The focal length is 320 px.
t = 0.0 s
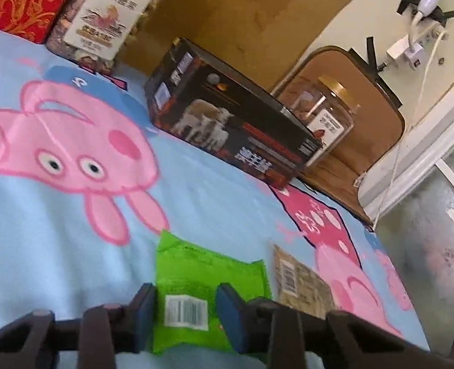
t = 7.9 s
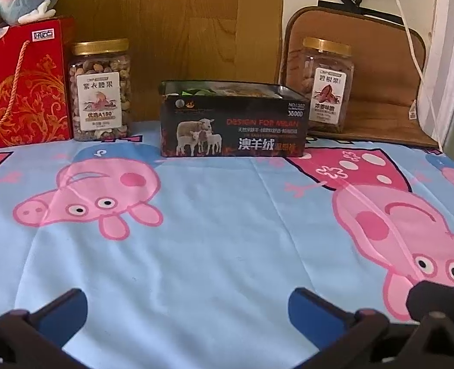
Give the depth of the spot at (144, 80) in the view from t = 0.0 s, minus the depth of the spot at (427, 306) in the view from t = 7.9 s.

29.2 centimeters.

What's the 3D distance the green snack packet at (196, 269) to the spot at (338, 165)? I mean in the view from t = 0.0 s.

~61.6 centimeters.

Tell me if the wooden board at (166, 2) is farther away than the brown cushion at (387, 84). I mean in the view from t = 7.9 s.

No.

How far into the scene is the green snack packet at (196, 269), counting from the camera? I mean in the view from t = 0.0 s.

~15.7 centimeters.

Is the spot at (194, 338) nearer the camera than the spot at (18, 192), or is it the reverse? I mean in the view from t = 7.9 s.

The spot at (194, 338).

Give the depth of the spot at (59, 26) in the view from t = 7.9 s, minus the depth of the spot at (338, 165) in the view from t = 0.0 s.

-34.9 centimeters.

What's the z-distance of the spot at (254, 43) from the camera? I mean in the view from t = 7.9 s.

~55.7 centimeters.

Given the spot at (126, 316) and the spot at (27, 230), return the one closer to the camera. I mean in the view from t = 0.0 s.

The spot at (126, 316).

